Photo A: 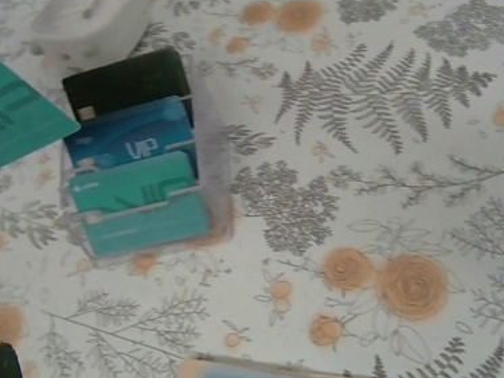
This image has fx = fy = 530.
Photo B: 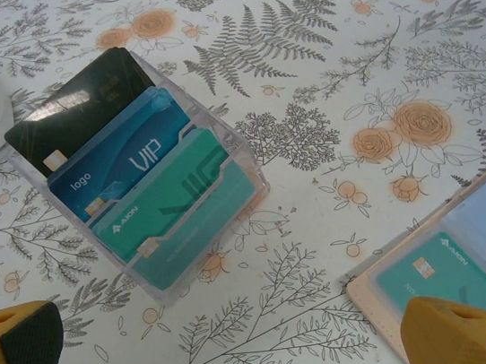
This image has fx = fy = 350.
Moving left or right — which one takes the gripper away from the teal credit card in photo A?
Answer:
right
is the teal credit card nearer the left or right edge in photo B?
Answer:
left
